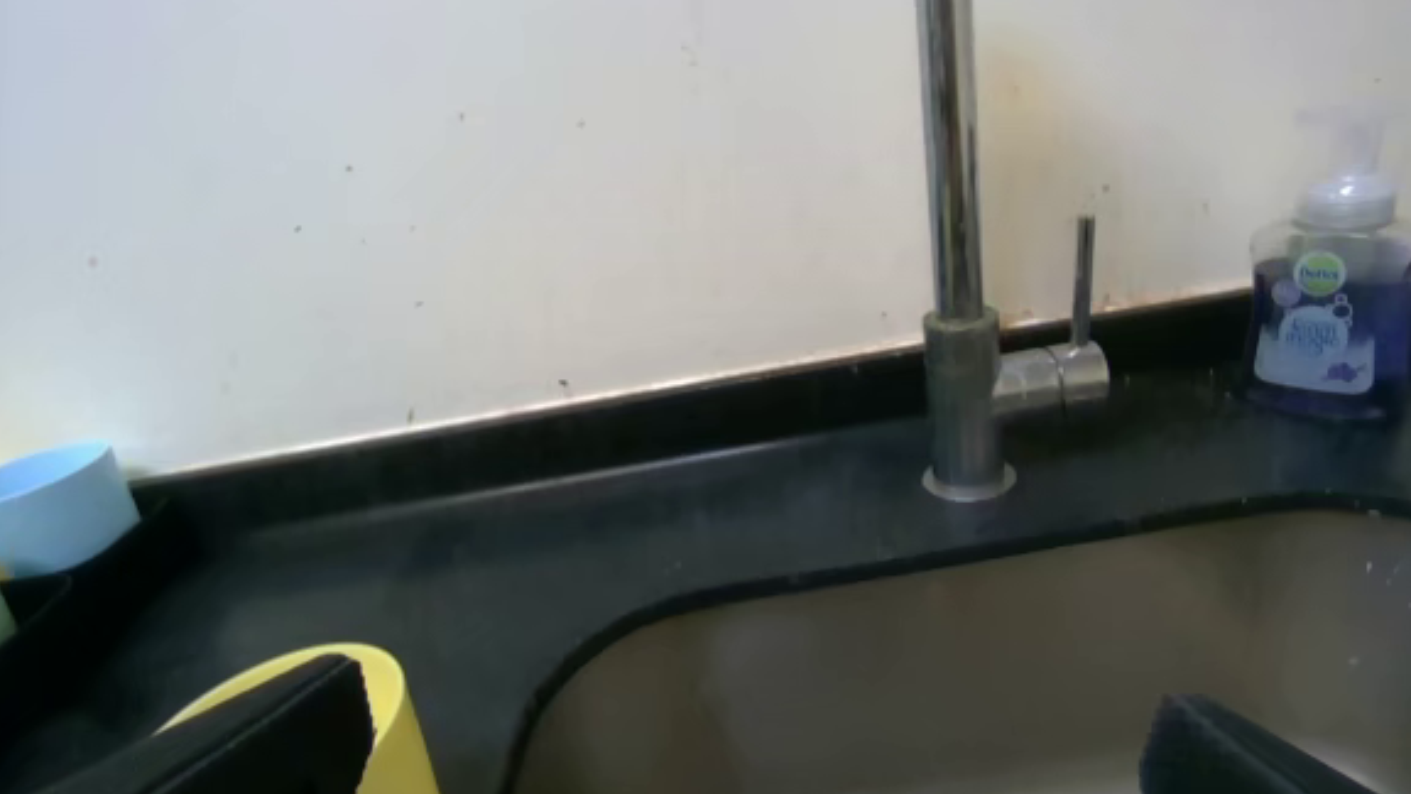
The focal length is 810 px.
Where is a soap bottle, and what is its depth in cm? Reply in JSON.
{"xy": [1343, 258], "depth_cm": 43.5}
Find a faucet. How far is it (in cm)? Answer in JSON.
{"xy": [1039, 381], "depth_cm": 41.6}
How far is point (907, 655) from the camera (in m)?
0.413
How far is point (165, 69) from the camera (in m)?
0.418
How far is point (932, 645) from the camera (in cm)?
41.2
